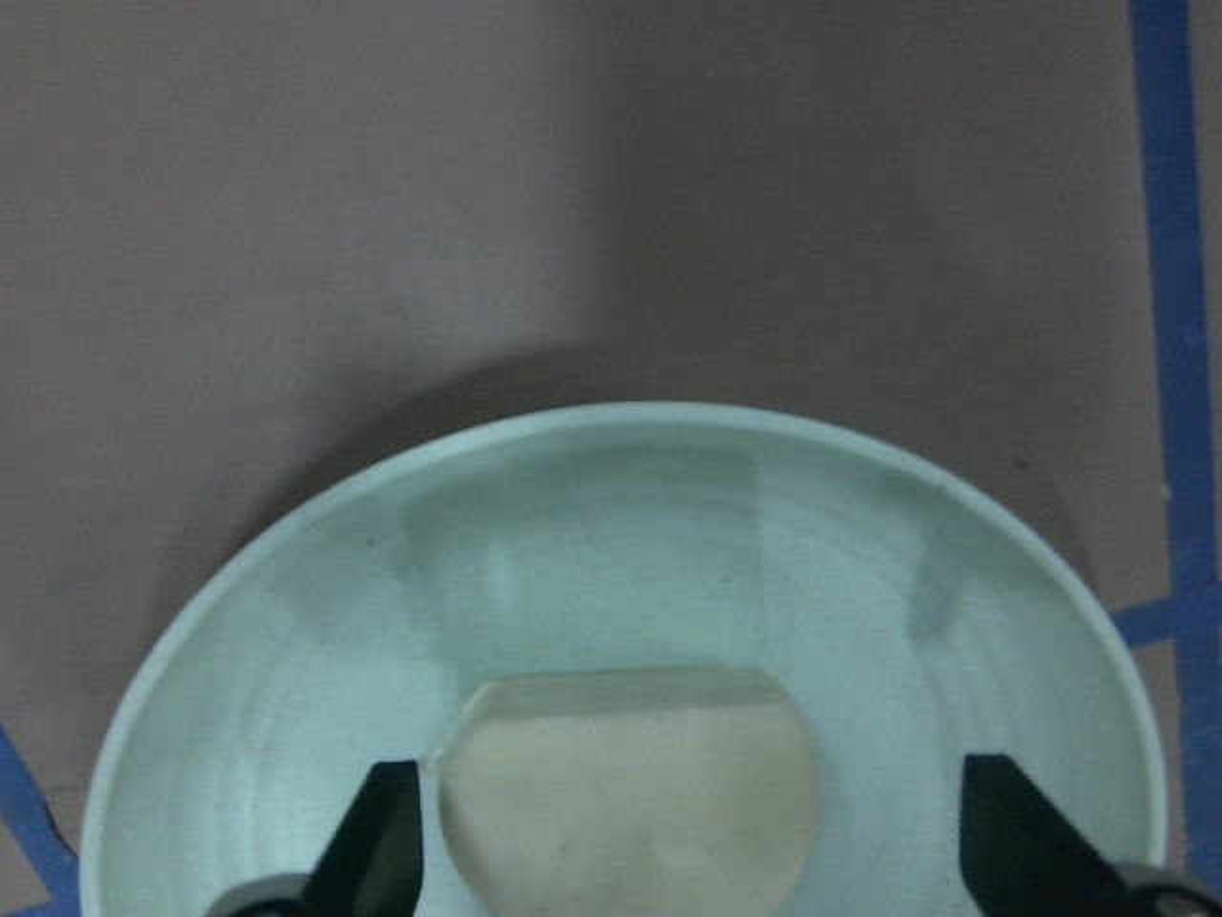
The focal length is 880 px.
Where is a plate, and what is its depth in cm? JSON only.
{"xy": [600, 535], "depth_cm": 16.4}
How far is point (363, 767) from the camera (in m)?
0.176
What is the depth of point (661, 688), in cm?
15.2
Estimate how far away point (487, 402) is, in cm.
15.9
